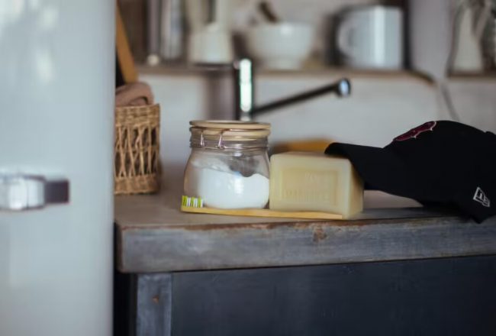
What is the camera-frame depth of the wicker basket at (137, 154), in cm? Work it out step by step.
Edges: (138, 105), (137, 194)
Real size across the view ≈ 13.5 cm
Apparent size = √((138 - 137)² + (194 - 105)²) = 89 px
Focal length ≈ 710 px
Depth = focal length · real size / apparent size = 710 · 13.5 / 89 = 107.7 cm
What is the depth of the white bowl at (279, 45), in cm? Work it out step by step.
Edges: (245, 42), (313, 42)
Real size across the view ≈ 17.0 cm
Apparent size = 313 - 245 = 68 px
Depth = focal length · real size / apparent size = 710 · 17.0 / 68 = 177.5 cm
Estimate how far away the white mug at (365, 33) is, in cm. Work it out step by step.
Edges: (335, 37), (404, 37)
Real size across the view ≈ 17.8 cm
Apparent size = 404 - 335 = 69 px
Depth = focal length · real size / apparent size = 710 · 17.8 / 69 = 183.2 cm
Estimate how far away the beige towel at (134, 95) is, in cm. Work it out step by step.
Edges: (115, 95), (152, 93)
Real size across the view ≈ 5.9 cm
Apparent size = √((152 - 115)² + (95 - 93)²) = 37 px
Depth = focal length · real size / apparent size = 710 · 5.9 / 37 = 113.2 cm
